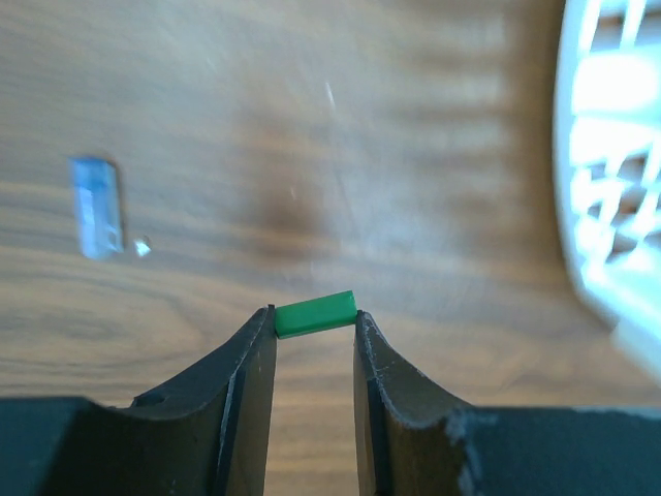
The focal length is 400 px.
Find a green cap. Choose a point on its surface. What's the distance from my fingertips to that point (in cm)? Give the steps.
Where the fingertips would meet: at (314, 318), depth ~ 14.8 cm
Green cap: at (315, 313), depth ~ 13.9 cm
Ahead = object depth - fingertip depth = 13.9 - 14.8 = -0.9 cm
Right of the fingertips ~ 0.1 cm
Down from the fingertips ~ -0.3 cm
Total distance = sqrt(ahead**2 + right**2 + down**2) = sqrt((-0.9)**2 + 0.1**2 + (-0.3)**2) = 1.0 cm
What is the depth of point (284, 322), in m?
0.139
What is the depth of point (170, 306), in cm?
19.7
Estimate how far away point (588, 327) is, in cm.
24.0
